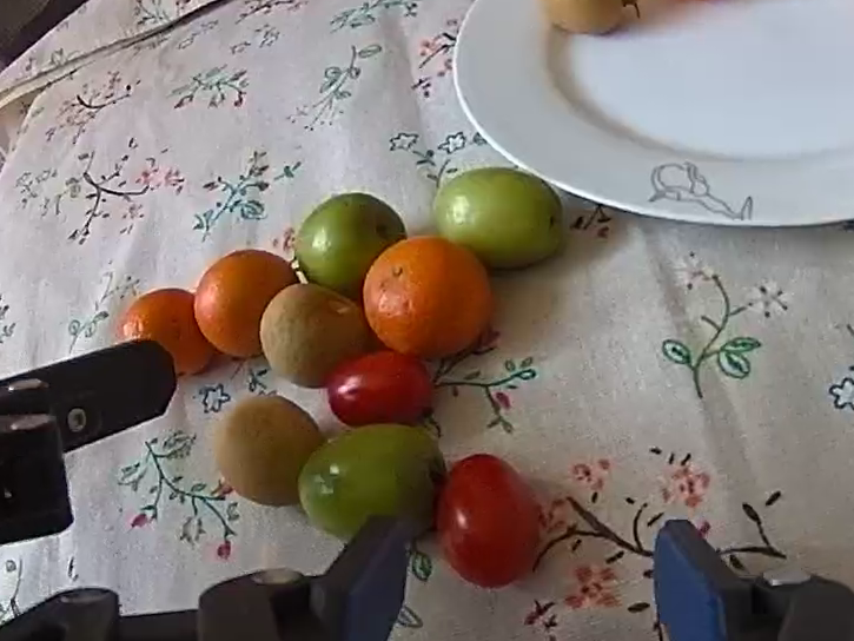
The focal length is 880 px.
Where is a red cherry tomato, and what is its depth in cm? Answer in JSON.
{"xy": [488, 509], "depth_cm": 18.2}
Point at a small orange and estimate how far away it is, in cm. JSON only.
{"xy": [429, 291], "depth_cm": 21.6}
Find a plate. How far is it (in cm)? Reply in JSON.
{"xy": [808, 94], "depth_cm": 24.8}
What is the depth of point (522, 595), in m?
0.18
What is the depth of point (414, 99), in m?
0.31
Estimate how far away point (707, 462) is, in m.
0.19
